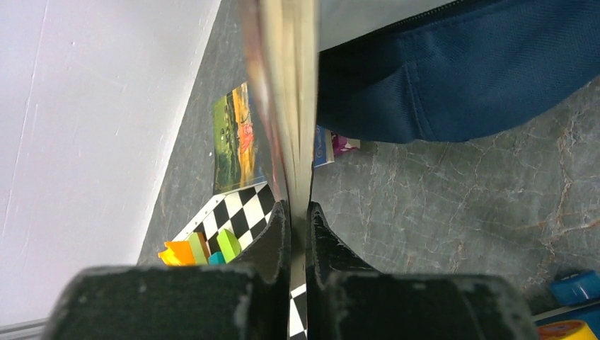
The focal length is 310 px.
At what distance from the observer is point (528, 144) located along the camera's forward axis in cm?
22.3

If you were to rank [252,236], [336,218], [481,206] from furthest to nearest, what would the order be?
[252,236] > [336,218] > [481,206]

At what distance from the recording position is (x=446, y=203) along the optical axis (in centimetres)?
25.8

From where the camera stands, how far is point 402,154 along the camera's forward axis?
29.0 centimetres

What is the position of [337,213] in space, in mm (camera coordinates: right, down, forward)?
(35, 46, 334)

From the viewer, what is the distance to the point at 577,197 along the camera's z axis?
202mm

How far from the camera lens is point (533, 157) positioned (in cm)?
22.0

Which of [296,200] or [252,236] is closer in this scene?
[296,200]

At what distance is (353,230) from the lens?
1.042 ft

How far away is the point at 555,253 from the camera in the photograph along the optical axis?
20.6 cm

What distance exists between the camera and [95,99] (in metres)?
0.544

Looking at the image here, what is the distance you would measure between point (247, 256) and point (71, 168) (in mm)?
642

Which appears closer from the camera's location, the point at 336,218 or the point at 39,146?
the point at 336,218

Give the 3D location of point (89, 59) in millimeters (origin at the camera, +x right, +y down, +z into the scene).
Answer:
(-365, -189, 512)

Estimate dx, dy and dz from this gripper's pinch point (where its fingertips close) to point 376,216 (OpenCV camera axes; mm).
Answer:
(72, 26, 153)

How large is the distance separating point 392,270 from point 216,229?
0.304 m

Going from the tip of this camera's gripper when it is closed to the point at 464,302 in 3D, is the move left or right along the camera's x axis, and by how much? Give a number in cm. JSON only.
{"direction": "right", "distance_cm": 1.9}

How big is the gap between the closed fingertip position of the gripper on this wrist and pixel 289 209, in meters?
0.022

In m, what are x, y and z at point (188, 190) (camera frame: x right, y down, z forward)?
(-0.219, 0.037, 0.575)

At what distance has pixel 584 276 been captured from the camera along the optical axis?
0.183 m

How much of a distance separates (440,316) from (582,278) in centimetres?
22.2

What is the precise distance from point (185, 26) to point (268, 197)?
395 mm

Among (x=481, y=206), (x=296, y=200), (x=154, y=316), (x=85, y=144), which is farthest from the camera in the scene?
(x=85, y=144)

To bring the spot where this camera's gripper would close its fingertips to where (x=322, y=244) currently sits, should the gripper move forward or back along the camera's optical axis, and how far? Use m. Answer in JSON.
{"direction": "back", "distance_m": 0.058}

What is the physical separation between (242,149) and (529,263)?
1.069 ft

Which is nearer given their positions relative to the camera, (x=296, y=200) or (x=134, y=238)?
(x=296, y=200)

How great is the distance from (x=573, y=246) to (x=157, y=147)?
0.673 metres
